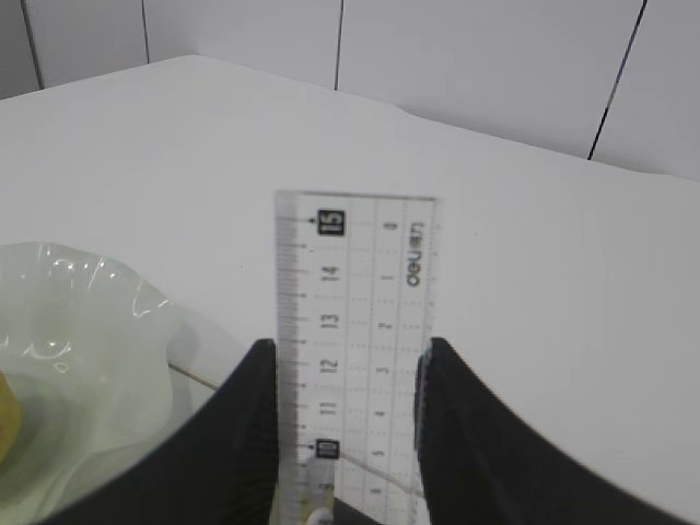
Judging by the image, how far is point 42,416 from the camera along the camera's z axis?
30.4cm

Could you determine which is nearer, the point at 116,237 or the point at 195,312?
the point at 195,312

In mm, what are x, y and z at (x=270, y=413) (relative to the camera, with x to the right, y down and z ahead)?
(-15, 32, 99)

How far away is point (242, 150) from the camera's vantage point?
65.2 centimetres

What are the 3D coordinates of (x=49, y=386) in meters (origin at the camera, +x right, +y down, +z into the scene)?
(-0.179, 0.086, 0.321)

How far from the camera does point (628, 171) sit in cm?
70.9

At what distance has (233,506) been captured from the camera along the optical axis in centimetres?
7.1

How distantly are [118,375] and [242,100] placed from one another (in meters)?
0.57

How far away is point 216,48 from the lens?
98.3cm

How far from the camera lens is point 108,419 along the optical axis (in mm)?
300

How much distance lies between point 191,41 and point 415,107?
1.500 ft

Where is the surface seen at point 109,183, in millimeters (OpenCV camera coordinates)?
(-246, -59, 549)

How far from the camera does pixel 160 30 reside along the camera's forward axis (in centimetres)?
103.4

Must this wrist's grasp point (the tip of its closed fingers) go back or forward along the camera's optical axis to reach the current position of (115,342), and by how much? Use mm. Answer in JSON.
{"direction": "forward", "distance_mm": 206}

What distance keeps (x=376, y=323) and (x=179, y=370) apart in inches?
10.78

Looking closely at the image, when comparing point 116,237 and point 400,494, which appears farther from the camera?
point 116,237

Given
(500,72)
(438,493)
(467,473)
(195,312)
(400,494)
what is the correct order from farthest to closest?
(500,72), (195,312), (400,494), (438,493), (467,473)

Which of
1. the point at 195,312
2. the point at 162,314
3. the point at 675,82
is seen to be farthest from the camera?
the point at 675,82

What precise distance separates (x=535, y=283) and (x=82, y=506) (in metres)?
0.45

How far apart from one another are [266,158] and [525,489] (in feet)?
1.97

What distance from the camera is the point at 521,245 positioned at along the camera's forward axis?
0.52 meters

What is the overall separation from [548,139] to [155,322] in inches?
24.99

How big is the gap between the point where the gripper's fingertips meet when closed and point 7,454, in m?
0.25

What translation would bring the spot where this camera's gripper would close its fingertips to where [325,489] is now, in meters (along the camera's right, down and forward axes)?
(-0.005, 0.030, 0.000)

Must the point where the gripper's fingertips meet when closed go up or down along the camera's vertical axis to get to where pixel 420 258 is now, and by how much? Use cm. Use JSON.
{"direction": "up", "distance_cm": 2.2}

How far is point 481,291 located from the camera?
449 mm

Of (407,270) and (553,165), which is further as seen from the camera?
(553,165)
